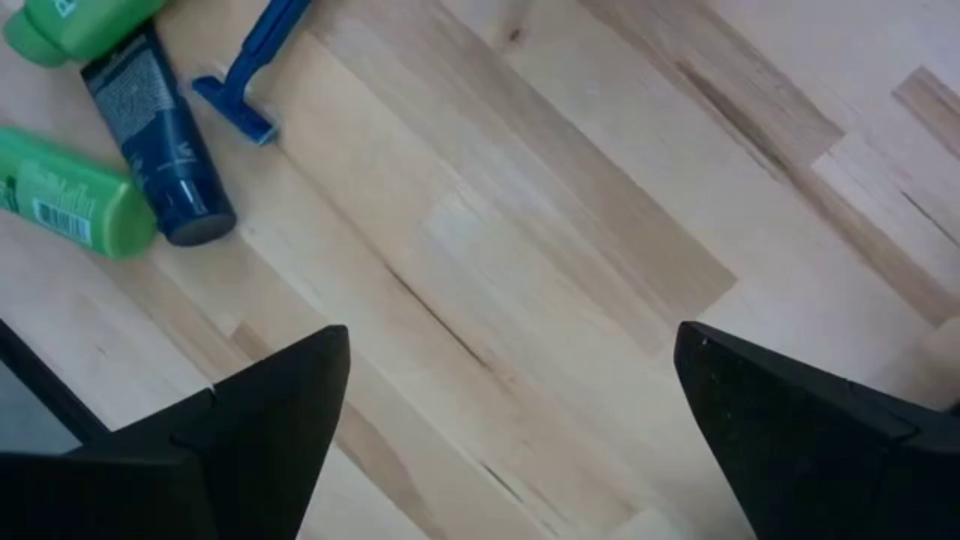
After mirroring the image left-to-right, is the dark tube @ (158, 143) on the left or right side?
right
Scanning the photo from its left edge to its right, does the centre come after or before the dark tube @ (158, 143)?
after
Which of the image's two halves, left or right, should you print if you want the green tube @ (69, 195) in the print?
left
